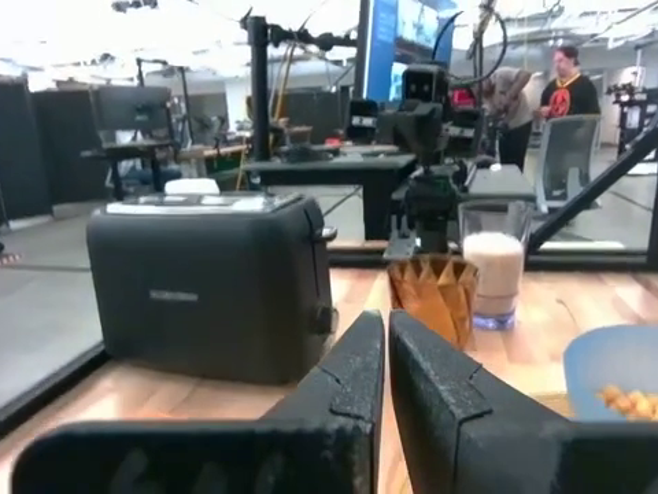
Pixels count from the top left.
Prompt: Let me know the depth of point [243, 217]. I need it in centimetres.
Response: Close to 40.6 centimetres.

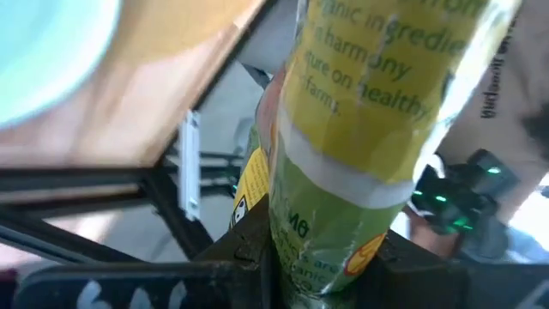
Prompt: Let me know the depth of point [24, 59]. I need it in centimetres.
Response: Close to 21.5 centimetres.

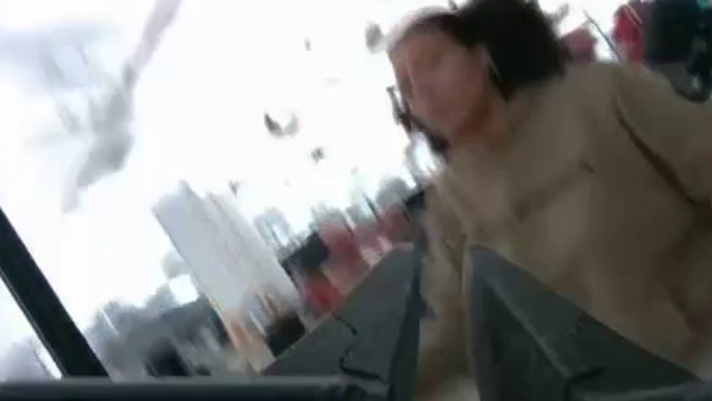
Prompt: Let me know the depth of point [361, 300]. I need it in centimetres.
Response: Close to 8.0 centimetres.

